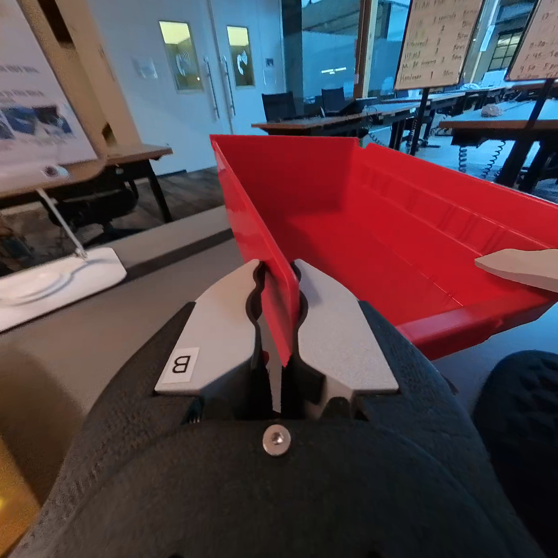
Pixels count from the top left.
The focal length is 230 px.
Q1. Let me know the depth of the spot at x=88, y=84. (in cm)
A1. 457.5 cm or so.

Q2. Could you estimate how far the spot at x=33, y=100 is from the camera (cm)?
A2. It's roughly 28.2 cm from the lens.

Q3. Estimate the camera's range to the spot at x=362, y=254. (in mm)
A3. Close to 281 mm.

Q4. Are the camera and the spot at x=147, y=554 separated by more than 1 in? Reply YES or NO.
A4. YES

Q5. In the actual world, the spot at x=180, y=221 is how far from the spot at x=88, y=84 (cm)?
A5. ~645.6 cm

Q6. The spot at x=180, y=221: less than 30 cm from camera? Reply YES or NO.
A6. NO

